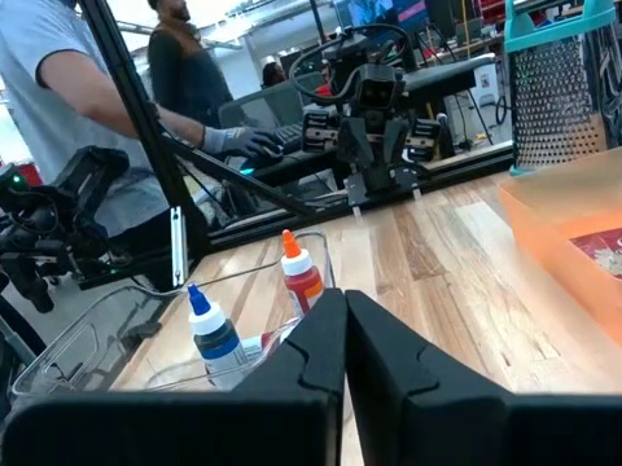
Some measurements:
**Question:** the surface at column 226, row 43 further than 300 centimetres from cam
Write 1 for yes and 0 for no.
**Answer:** 1

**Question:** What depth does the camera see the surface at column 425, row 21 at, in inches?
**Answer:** 38.1 inches

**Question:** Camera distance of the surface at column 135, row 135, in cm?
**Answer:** 79.5 centimetres

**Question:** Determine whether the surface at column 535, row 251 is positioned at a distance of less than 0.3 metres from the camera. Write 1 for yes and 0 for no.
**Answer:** 0

